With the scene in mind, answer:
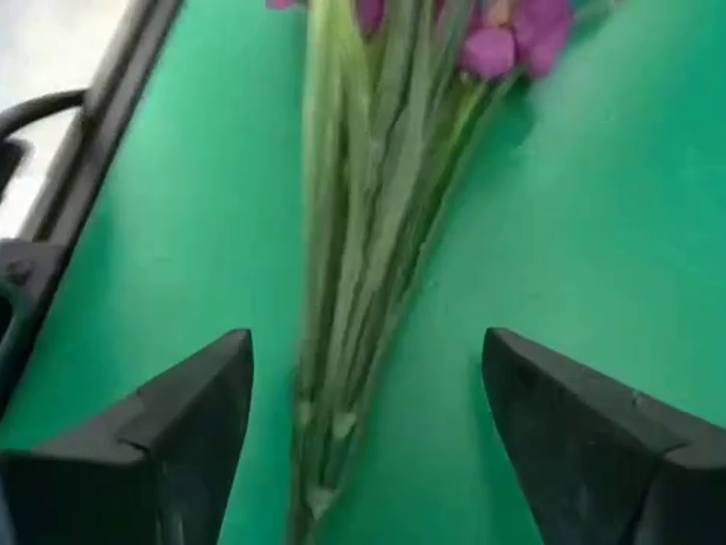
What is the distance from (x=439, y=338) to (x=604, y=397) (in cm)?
4.0

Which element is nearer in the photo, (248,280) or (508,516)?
(508,516)

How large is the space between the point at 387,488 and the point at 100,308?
0.270 ft

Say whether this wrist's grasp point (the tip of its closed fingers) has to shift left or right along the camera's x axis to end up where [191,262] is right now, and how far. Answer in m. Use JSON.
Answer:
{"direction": "left", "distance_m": 0.045}

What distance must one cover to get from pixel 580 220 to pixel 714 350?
0.04 metres

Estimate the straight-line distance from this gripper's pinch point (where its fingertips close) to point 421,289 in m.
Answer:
0.02

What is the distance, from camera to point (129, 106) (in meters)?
0.15

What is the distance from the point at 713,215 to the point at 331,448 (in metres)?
0.10

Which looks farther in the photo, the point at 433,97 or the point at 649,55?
the point at 649,55

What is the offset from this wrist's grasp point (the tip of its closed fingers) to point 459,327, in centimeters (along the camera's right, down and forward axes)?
(2.1, -0.6, 0.4)

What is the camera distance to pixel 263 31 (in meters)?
0.16

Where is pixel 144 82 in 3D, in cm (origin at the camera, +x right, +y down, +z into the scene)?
(-7.0, -6.1, 15.2)

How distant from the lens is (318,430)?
0.10 m

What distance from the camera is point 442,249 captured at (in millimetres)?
119

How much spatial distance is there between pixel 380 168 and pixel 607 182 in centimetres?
5.8

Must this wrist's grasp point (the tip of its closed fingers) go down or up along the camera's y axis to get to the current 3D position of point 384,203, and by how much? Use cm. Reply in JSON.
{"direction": "up", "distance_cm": 3.3}

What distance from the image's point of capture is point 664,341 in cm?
11.0

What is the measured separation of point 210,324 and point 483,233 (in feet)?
0.23

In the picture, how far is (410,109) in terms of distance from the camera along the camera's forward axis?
0.12 m

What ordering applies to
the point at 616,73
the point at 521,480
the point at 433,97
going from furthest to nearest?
the point at 616,73
the point at 433,97
the point at 521,480

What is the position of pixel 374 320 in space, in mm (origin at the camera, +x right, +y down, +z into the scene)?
(2, 10, 107)

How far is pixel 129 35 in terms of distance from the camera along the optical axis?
6.37 inches

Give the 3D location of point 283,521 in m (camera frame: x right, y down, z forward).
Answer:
(-0.016, 0.051, 0.099)

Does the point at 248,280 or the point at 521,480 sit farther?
the point at 248,280

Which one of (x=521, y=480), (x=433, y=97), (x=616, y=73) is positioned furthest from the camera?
(x=616, y=73)

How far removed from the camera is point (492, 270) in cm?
11.8

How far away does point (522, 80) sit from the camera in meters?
0.14
